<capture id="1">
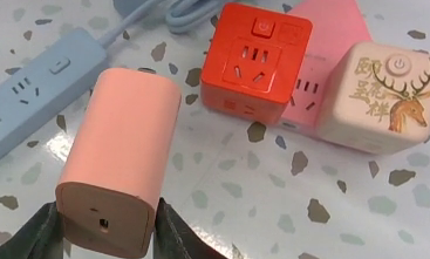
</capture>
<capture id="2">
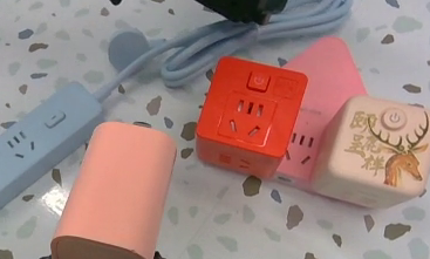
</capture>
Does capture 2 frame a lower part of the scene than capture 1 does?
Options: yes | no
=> no
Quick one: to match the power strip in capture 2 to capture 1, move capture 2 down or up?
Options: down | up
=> up
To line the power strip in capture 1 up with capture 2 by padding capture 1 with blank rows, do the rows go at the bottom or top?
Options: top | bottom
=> top
